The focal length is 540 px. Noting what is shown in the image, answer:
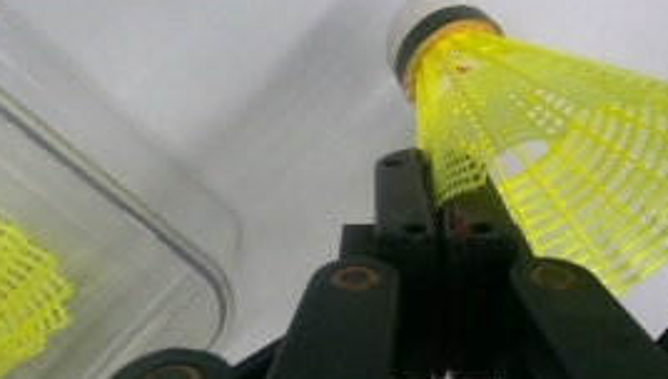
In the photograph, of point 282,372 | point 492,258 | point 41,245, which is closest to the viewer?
point 282,372

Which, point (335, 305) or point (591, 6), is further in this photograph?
point (591, 6)

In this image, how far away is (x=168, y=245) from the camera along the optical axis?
16.6cm

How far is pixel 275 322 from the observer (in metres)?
0.173

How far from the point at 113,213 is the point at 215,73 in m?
0.050

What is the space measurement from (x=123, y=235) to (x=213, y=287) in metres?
0.030

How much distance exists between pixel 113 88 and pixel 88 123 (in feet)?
0.039

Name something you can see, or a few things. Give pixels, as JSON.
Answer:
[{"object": "yellow shuttlecock", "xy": [564, 140]}]

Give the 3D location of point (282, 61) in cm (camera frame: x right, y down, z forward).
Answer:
(-1.4, -3.7, 16.5)

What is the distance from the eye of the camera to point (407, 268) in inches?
3.33

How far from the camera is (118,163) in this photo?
0.529 ft

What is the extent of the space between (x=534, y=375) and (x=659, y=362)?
0.016m

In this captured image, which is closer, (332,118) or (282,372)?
(282,372)

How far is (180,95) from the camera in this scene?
16.2 cm

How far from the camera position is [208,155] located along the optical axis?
0.540 ft

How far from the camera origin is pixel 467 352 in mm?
84

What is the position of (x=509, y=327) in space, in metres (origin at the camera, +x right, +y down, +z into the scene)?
(0.026, 0.021, 0.076)

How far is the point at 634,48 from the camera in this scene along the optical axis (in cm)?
17.9
